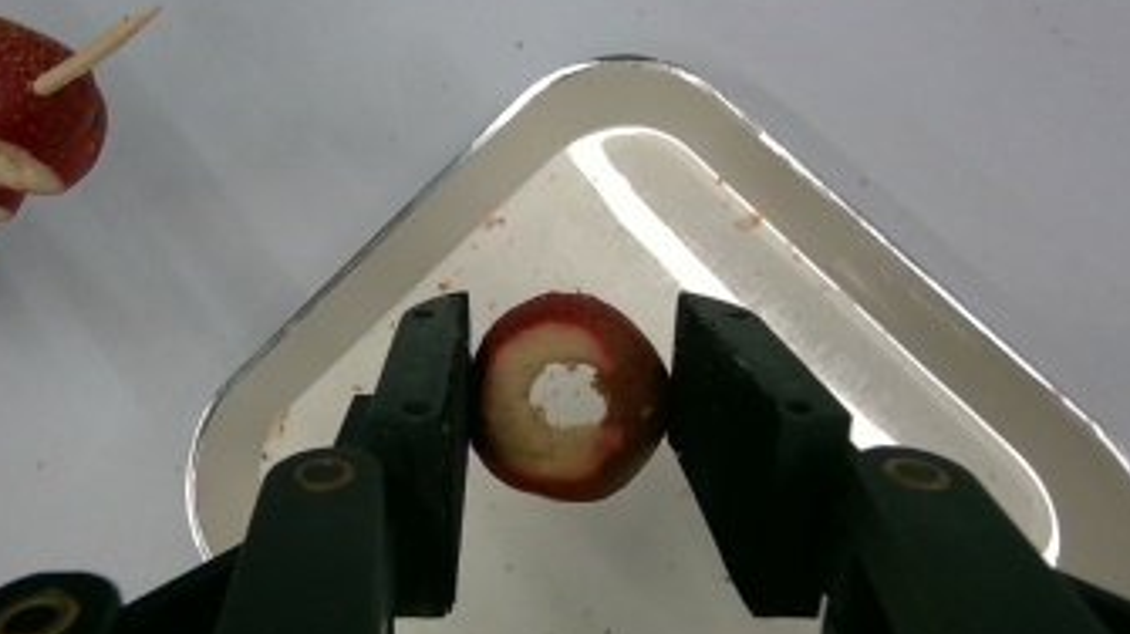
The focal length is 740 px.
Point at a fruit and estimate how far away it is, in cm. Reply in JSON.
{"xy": [571, 460], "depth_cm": 8.2}
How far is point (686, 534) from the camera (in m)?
0.153
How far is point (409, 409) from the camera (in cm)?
7.5
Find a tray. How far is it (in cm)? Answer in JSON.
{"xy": [625, 197], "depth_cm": 16.9}
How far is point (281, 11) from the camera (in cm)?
20.4
